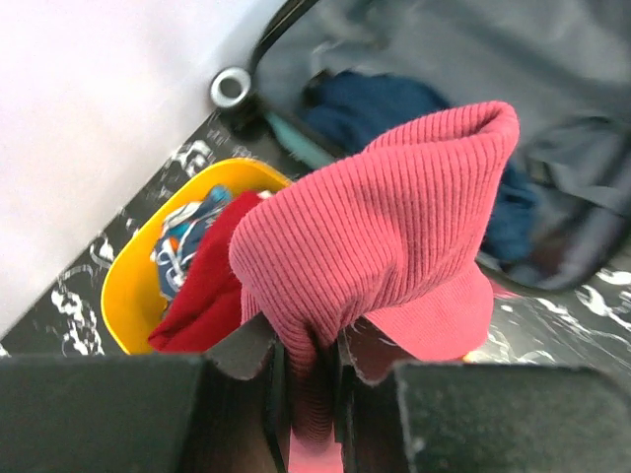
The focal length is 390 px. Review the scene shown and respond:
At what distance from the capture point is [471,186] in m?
0.087

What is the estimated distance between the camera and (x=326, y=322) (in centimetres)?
8.7

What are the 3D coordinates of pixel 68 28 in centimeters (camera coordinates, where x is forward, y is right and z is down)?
(29.8, -19.5, -16.6)

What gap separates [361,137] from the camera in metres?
0.358

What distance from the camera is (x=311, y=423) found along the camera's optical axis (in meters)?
0.097

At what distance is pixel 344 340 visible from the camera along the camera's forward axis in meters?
0.089

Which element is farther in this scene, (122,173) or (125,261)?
(122,173)

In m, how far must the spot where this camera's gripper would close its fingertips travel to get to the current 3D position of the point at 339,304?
0.064

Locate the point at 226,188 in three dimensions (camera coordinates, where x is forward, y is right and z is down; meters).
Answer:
(0.396, -0.093, -0.053)

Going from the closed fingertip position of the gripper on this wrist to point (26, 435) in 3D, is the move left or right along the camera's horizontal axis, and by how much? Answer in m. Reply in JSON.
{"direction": "left", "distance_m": 0.021}

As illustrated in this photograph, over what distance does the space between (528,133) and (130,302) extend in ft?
1.605

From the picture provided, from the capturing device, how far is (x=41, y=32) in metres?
0.285

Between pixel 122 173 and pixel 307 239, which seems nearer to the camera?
pixel 307 239

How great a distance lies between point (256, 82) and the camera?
0.408 metres

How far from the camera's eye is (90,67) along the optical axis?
334mm

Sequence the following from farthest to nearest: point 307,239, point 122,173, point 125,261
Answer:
point 122,173
point 125,261
point 307,239

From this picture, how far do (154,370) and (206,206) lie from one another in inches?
13.44

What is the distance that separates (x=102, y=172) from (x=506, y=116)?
444mm

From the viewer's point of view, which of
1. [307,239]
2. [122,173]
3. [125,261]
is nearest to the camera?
[307,239]

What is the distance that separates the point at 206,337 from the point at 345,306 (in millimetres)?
226

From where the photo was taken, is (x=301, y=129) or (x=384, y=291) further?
(x=301, y=129)

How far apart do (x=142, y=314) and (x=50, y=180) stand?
16.1cm

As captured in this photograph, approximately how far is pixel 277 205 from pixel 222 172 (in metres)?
0.318

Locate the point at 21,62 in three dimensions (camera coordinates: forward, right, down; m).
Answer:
(0.287, -0.223, -0.134)

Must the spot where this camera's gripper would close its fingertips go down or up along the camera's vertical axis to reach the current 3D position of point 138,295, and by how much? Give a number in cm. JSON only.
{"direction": "down", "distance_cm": 3.6}

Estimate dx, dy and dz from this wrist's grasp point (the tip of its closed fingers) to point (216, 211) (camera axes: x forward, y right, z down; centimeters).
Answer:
(20.5, -9.1, -4.6)

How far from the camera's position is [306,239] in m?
0.081
